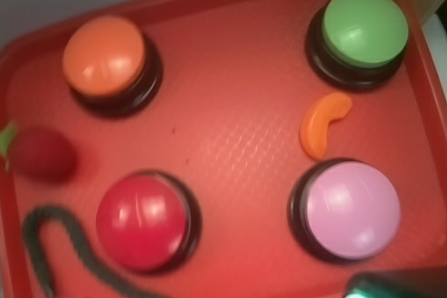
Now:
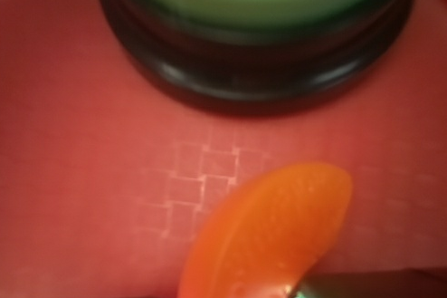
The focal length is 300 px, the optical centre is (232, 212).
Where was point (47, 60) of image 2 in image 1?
[277, 39]
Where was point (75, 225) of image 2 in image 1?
[267, 93]
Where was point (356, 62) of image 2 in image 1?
[371, 82]
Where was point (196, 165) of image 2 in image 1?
[311, 92]
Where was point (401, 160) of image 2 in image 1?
[370, 117]
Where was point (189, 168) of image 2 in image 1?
[308, 92]
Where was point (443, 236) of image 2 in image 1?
[373, 144]
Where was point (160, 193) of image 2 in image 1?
[297, 95]
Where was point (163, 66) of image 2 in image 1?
[316, 60]
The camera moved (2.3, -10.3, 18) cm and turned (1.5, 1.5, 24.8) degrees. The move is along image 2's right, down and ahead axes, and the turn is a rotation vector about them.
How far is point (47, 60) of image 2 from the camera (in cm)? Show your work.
Match in image 1: (277, 39)
Lens distortion: too large to triangulate
Depth by eye: about 8.7 cm
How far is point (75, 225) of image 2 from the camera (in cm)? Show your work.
Match in image 1: (267, 93)
Lens distortion: small
Corrected for the turn = (267, 93) rotated by (-1.5, -1.5, -24.8) degrees = (208, 100)
Disparity in x = 208 - 75 = 133 px
Pixels from centre = 208 - 232 = -24 px
Depth = (focal length * move right - pixels from centre * move ahead) / disparity = (300 * 2.3 - (-24) * 18) / 133 = (690 - (-432)) / 133 = 1122 / 133 = 8.4 cm
